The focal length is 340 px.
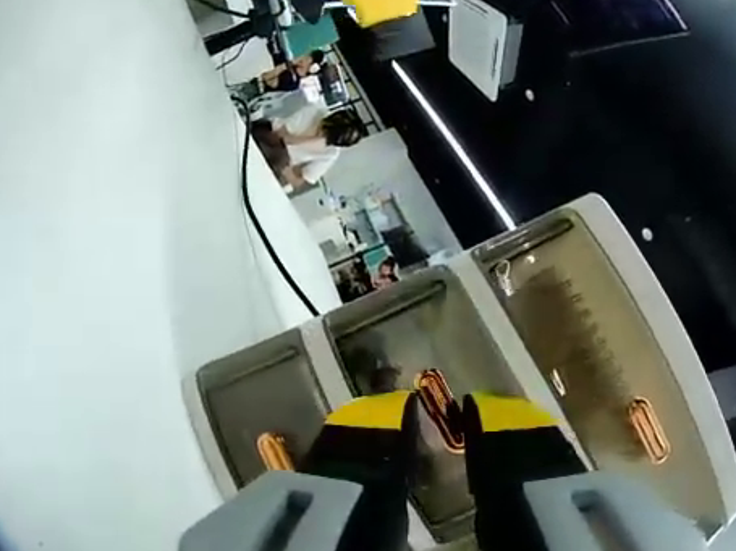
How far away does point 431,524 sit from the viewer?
108mm

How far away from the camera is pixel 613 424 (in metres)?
0.106

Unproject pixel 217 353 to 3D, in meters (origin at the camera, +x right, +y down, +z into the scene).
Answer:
(-0.093, 0.048, 0.191)

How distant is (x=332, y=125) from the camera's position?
1861 millimetres

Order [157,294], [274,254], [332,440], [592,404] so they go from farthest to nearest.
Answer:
1. [274,254]
2. [157,294]
3. [592,404]
4. [332,440]

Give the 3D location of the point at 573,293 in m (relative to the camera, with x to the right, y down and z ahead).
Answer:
(0.088, 0.009, 0.129)

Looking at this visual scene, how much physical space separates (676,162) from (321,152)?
239.1 cm

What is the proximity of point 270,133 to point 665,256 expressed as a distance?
9.712 feet

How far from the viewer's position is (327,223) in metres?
3.424

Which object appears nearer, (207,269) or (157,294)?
(157,294)

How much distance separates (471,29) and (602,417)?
3578mm

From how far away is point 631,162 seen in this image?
6.254ft

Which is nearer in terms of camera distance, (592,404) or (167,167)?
(592,404)

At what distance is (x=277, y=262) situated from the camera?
0.349 meters

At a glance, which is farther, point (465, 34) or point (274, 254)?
point (465, 34)

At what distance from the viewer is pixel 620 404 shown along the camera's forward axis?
108 mm

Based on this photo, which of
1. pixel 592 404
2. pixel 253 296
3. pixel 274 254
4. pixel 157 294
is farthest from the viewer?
pixel 274 254

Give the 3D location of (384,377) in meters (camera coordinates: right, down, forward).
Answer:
(0.005, 0.041, 0.132)

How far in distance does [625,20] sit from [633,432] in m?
0.651

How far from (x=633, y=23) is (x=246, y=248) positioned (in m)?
0.707

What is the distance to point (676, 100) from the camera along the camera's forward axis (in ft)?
4.134

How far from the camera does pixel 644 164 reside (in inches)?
70.14

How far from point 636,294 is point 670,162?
249.3 cm
